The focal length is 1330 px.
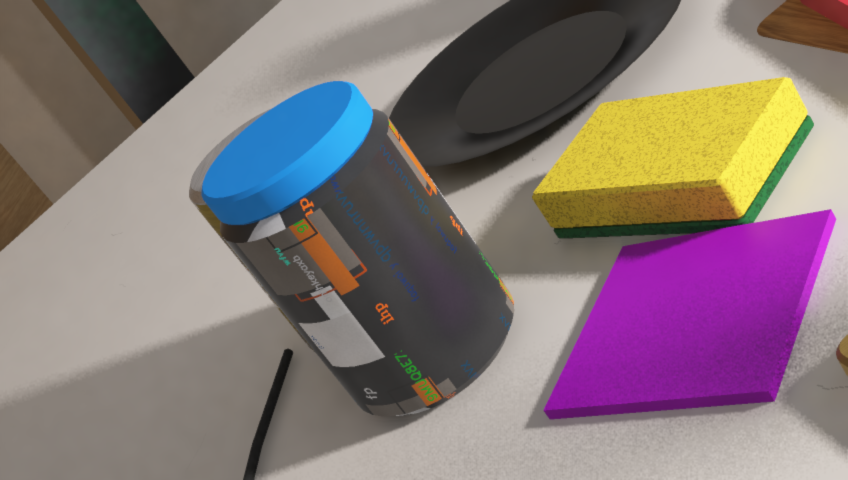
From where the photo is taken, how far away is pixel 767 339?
0.49 metres

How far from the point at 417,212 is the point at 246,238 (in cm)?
7.1

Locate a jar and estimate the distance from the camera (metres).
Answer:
(360, 250), 0.541 metres

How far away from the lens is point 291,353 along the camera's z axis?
0.69m

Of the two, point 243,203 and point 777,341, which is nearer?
point 777,341

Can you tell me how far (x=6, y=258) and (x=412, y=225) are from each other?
672 millimetres

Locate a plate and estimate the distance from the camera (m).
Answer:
[521, 73], 0.808 m

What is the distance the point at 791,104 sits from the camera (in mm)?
578

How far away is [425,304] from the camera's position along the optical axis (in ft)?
1.83

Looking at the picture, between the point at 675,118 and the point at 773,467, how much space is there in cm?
20.8

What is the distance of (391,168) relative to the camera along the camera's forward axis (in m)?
0.55

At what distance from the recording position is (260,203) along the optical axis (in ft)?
1.75

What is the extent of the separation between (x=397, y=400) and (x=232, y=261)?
0.960ft

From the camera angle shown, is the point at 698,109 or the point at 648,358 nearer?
the point at 648,358

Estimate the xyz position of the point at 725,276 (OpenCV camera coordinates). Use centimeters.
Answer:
(12.0, 1.5, 53.1)

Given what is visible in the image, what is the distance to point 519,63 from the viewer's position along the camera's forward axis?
822mm

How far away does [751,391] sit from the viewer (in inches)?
18.50

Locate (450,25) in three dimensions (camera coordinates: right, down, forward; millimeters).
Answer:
(19, -154, 959)

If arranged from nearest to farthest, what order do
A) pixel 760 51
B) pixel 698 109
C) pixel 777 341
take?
pixel 777 341 < pixel 698 109 < pixel 760 51
